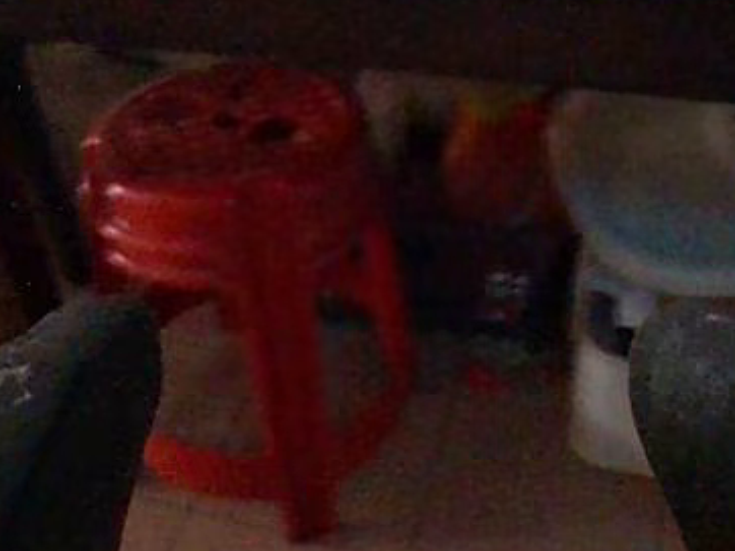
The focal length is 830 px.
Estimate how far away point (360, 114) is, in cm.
80.7
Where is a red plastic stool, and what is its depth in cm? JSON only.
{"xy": [248, 245], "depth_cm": 73.8}
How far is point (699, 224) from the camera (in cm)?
88.4
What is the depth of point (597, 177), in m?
0.929
